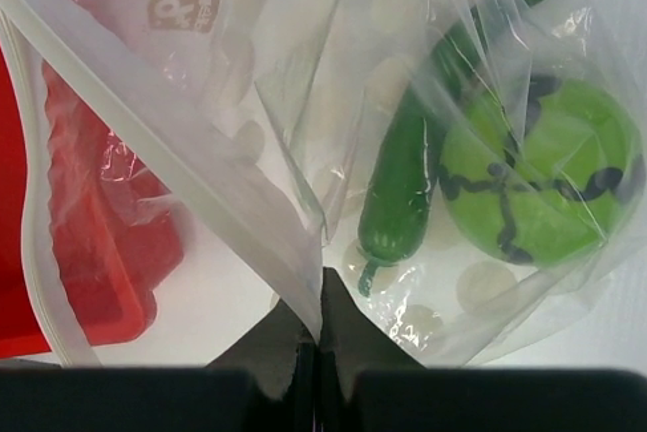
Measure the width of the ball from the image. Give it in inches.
3.9 inches
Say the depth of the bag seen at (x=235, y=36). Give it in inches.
11.7 inches
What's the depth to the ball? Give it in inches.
10.4 inches
